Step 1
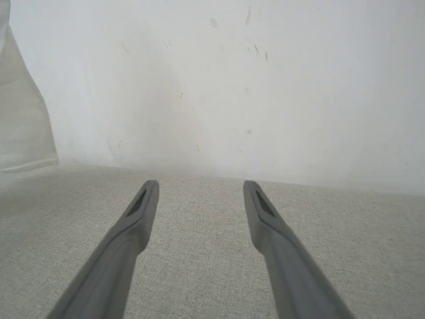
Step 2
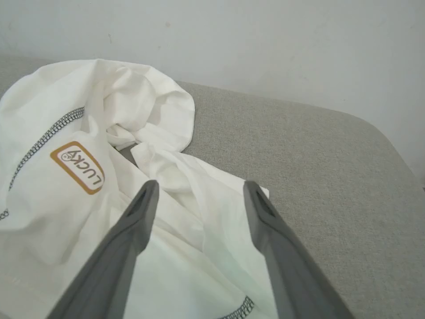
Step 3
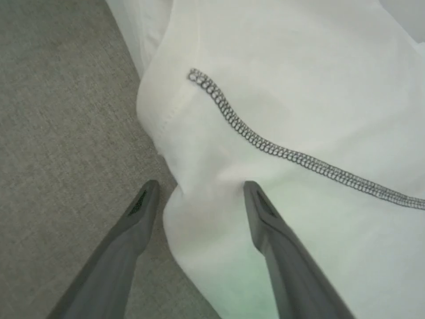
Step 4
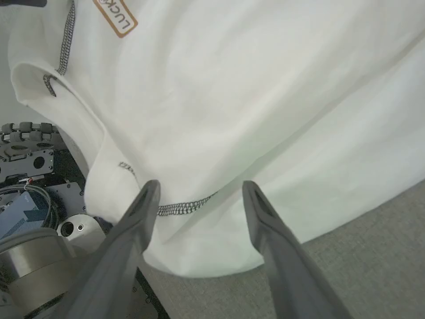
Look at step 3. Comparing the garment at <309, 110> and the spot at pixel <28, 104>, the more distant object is the garment at <309, 110>.
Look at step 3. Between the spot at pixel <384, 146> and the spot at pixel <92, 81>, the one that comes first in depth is the spot at pixel <92, 81>.
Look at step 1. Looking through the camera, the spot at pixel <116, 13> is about 45.3 centimeters away.
